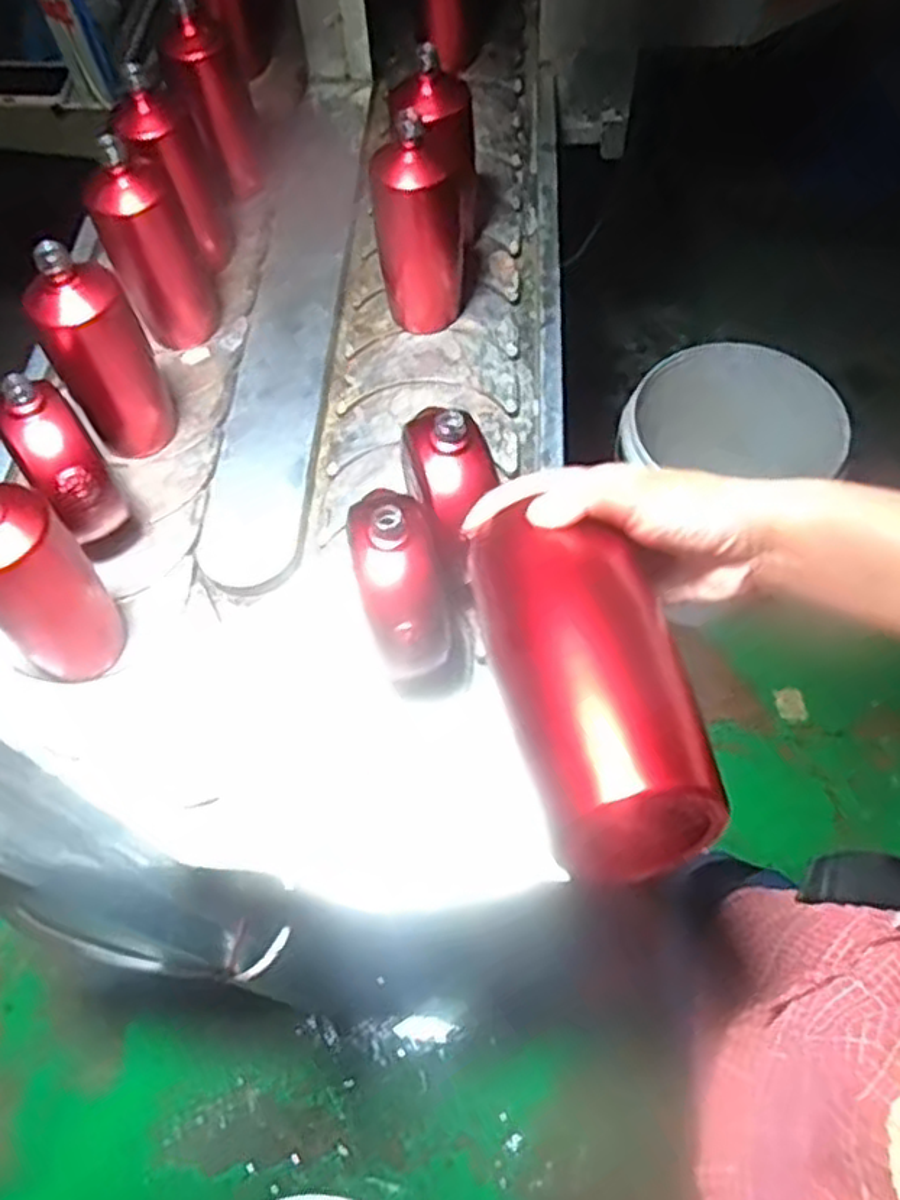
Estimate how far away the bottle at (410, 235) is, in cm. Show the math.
Endpoints: (406, 109), (433, 334)
Real size ≈ 21.7 cm
Size in the image = √((433 - 406)² + (334 - 109)²) = 227 px
Focal length ≈ 880 px
Distance from the camera = focal length × real size / size in the image = 880 × 21.7 / 227 = 84.1 cm
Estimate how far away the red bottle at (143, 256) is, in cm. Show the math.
Endpoints: (102, 134), (200, 347)
Real size ≈ 22.8 cm
Size in the image = √((200 - 102)² + (347 - 134)²) = 234 px
Distance from the camera = focal length × real size / size in the image = 880 × 22.8 / 234 = 85.7 cm
